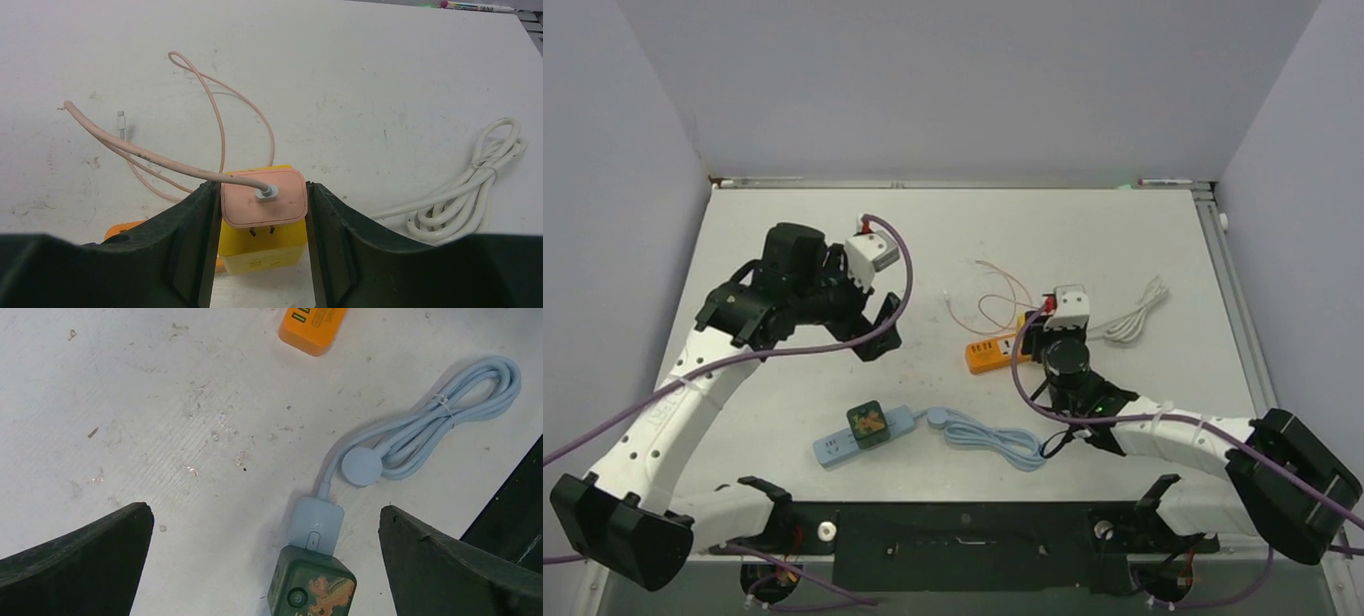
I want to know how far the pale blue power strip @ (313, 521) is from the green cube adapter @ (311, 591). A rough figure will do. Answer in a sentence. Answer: As the crow flies, the pale blue power strip @ (313, 521) to the green cube adapter @ (311, 591) is 75 millimeters.
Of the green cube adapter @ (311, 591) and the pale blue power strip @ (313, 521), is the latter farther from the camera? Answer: yes
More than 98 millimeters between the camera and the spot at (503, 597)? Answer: no
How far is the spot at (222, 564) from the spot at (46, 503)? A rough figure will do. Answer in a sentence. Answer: The estimated distance from the spot at (46, 503) to the spot at (222, 564) is 172 millimeters.
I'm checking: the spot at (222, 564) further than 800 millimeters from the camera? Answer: no
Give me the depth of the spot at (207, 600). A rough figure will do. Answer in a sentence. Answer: Judging by eye, the spot at (207, 600) is 369 millimeters from the camera.
